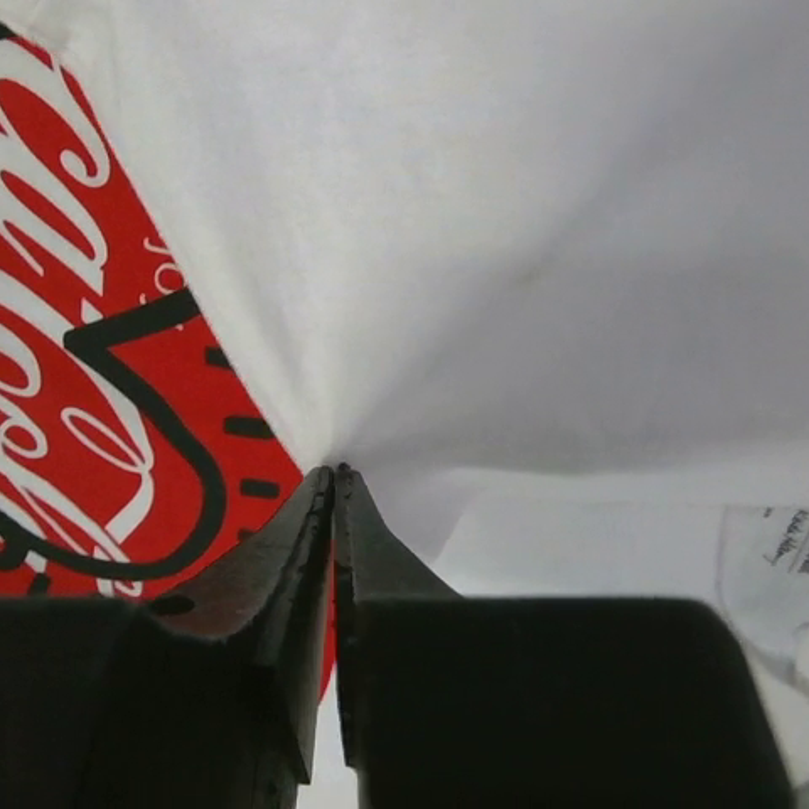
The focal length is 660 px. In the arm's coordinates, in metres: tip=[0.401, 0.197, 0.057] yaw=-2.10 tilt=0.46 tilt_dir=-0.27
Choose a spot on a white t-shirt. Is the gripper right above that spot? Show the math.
White t-shirt: pixel (514, 253)
Going straight down, the gripper lands at: (356, 412)
Offset right in the image ≈ 0.039 m
Offset up in the image ≈ 0.045 m
Image right, in the arm's axes = (cos(yaw), sin(yaw)) = (cos(-2.10), sin(-2.10)) = (-0.505, -0.863)
Image up, in the arm's axes = (-sin(yaw), cos(yaw)) = (0.863, -0.505)
Move = offset right × image right + offset up × image up = 0.039 × (-0.505, -0.863) + 0.045 × (0.863, -0.505) = (0.019, -0.056) m
Goal = tip + move = (0.401, 0.197) + (0.019, -0.056) = (0.420, 0.141) m
Distance to move = √(0.019² + (-0.056)²) = 0.059 m
Lined up (within 0.02 m)? 0.059 ≥ 0.02, so no
